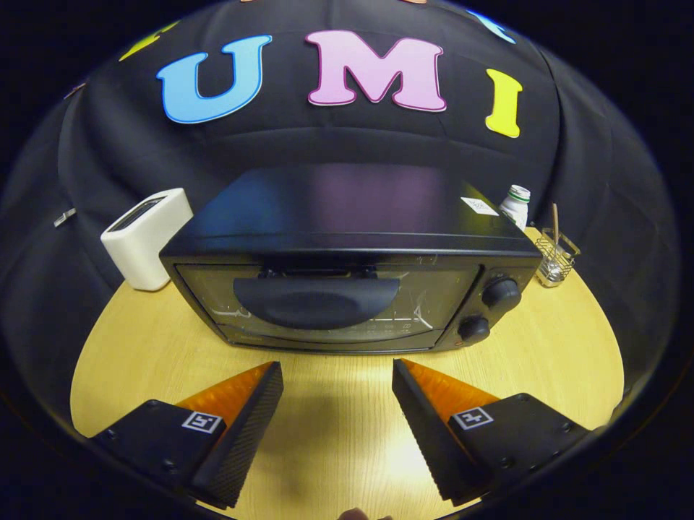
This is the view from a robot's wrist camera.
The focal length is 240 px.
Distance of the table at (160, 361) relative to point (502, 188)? The direct distance between point (502, 188) and the table at (160, 361) works out to 40.6 inches.
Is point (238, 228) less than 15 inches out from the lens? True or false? True.
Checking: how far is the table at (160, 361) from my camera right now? The depth at the table at (160, 361) is 9.4 inches.
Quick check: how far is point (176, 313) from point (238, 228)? Point (176, 313) and point (238, 228) are 11.1 inches apart.
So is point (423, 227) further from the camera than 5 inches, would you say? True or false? True.
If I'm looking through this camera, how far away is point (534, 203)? The camera's distance to point (534, 203) comes out to 28.2 inches.
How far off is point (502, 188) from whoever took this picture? Point (502, 188) is at a depth of 26.1 inches.
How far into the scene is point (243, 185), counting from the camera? The camera's distance to point (243, 185) comes out to 10.2 inches.
